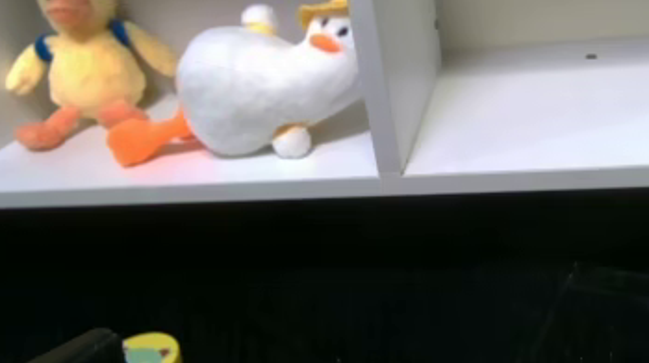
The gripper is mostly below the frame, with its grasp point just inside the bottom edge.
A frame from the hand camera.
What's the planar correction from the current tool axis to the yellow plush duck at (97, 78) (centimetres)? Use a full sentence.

To line the gripper up with the yellow plush duck at (97, 78) in its own frame, it should move 23.7 cm to the left and 8.0 cm down.

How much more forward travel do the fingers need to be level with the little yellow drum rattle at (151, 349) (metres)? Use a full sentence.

The little yellow drum rattle at (151, 349) lies ahead of the gripper tips, along the gripper axis, by 0.176 m.

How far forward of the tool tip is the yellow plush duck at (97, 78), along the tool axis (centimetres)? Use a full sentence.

The approach depth from the fingertips to the yellow plush duck at (97, 78) is about 33.3 cm.

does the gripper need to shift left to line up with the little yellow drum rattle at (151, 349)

yes

